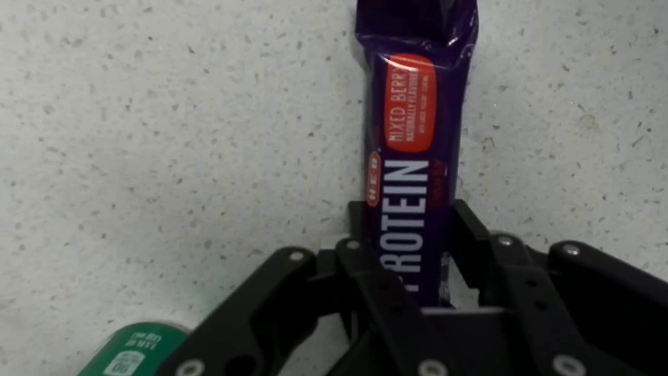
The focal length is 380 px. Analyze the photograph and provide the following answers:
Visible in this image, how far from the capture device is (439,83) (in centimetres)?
13.7

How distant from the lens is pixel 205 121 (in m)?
0.161

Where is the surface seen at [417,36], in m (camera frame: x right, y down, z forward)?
(0.029, -0.053, 0.137)

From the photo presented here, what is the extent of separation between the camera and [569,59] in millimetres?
156

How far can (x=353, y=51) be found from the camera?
15.5 cm

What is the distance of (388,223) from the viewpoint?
149mm

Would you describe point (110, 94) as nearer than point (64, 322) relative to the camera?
Yes

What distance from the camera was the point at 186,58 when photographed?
0.155m

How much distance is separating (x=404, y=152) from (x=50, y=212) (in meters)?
0.158

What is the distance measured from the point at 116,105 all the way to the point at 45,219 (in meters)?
0.063

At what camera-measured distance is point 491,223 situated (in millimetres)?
172

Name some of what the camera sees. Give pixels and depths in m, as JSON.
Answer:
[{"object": "chocolate bar", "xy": [413, 155], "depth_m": 0.143}]

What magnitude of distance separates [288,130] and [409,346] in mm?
109

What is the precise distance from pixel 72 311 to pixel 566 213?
23.4 centimetres

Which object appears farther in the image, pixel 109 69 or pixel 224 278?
pixel 224 278

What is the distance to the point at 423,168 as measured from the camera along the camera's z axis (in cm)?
14.4

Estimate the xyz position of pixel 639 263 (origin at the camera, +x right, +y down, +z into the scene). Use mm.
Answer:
(140, 37, 177)
